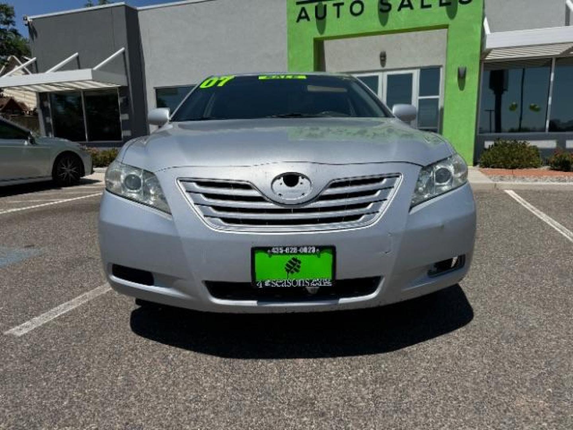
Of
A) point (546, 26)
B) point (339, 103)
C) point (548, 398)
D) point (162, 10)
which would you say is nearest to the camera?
point (548, 398)

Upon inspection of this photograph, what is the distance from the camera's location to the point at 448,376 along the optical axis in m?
1.99

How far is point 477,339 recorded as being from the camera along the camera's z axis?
2.33m

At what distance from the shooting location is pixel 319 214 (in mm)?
1922

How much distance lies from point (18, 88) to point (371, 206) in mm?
15603

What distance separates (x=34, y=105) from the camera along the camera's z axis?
107 feet

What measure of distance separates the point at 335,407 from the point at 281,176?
3.32 feet

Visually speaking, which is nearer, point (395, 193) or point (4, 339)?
point (395, 193)

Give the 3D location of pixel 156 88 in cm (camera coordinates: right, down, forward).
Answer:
(-427, -417, 1426)

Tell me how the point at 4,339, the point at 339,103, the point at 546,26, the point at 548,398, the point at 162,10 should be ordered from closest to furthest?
the point at 548,398
the point at 4,339
the point at 339,103
the point at 546,26
the point at 162,10

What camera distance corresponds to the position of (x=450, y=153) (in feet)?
7.66

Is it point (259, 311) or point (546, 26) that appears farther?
point (546, 26)

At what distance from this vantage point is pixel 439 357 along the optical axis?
2.15 meters

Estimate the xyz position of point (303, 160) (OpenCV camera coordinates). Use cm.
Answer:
(8, -25, 199)

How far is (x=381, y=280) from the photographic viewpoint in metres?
1.99

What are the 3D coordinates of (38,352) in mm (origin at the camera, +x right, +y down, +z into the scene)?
(-1299, 722, 2264)

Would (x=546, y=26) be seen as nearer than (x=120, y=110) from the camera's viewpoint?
Yes

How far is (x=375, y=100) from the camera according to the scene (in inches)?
140

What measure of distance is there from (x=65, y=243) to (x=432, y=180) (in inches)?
151

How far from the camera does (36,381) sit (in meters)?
2.02

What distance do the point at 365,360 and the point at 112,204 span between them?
1487 mm

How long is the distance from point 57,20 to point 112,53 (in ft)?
8.43

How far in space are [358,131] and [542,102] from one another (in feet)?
36.1
